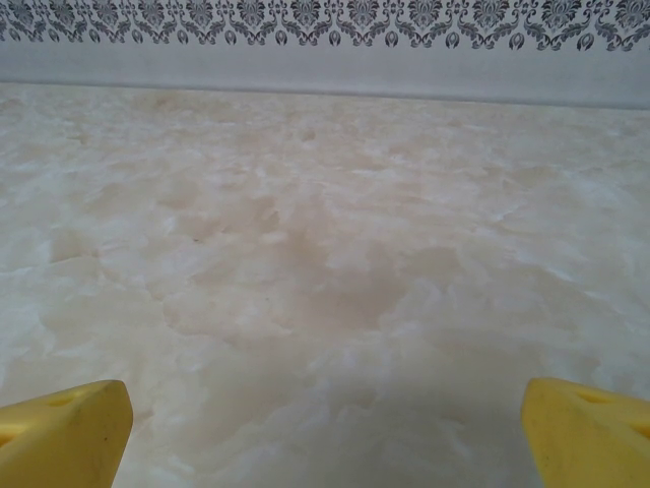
(1) Depth of the spot at pixel (602,312) from the viewer in meters? Reply in plain English.
Solution: Seen from the camera, the spot at pixel (602,312) lies at a depth of 0.21 m.
(2) Report the point-to-point distance between the spot at pixel (602,312) and the spot at pixel (151,356). In meters, please. Reply in plain English.
Solution: A string stretched from the spot at pixel (602,312) to the spot at pixel (151,356) would measure 0.24 m.
(3) Between the spot at pixel (267,33) and the spot at pixel (381,381), what's closest to the camera? Reply in plain English.
Solution: Checking the spot at pixel (267,33) against the spot at pixel (381,381), the one with less depth is the spot at pixel (381,381).
(4) What's the distance between the spot at pixel (392,340) and the spot at pixel (87,212) in meters? Reply in plain English.
Solution: A string stretched from the spot at pixel (392,340) to the spot at pixel (87,212) would measure 0.24 m.
(5) 0.3 m: is the spot at pixel (40,70) farther than that from the camera?
Solution: yep
